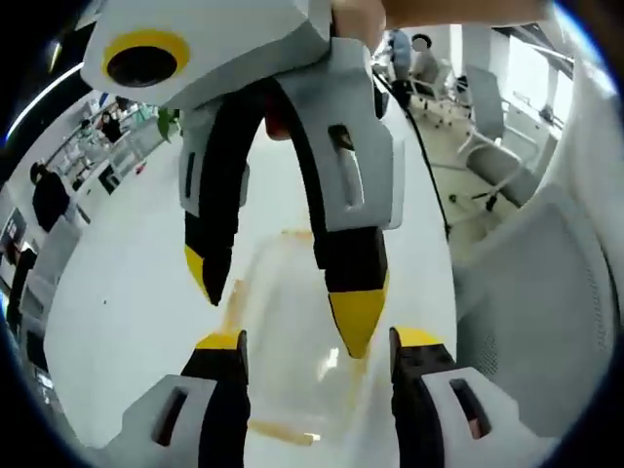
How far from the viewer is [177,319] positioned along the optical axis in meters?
0.220

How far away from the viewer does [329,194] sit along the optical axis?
0.211ft

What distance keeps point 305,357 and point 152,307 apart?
24.9 centimetres

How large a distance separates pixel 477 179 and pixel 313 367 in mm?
1981

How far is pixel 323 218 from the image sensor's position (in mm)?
68

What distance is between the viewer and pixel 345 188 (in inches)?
2.51

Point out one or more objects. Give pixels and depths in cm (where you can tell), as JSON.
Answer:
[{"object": "white table", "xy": [127, 322]}, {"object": "yellow latch", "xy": [234, 297], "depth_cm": 23.6}, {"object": "clear plastic container", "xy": [283, 283]}]

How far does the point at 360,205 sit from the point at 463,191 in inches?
68.28

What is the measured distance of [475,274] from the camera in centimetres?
19.6

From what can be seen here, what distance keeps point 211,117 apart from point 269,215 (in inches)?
9.91

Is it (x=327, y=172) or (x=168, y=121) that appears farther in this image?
(x=168, y=121)

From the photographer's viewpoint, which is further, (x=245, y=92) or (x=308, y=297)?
(x=308, y=297)

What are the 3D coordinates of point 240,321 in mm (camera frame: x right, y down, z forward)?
(-91, 102, 217)

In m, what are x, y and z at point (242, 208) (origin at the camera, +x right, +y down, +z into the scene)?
(-0.131, -0.046, 0.343)

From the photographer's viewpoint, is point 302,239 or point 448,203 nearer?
point 302,239

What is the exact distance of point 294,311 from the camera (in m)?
0.221

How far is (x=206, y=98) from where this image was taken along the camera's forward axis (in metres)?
0.060

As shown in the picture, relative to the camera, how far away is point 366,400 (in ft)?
0.492
